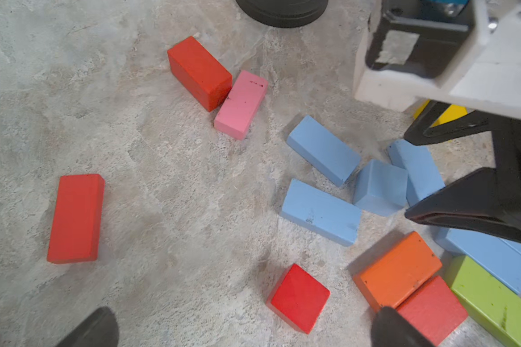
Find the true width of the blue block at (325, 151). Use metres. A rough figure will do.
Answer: 0.03 metres.
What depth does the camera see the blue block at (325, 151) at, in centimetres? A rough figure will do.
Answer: 25 centimetres.
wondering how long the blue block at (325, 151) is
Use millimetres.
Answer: 57 millimetres.
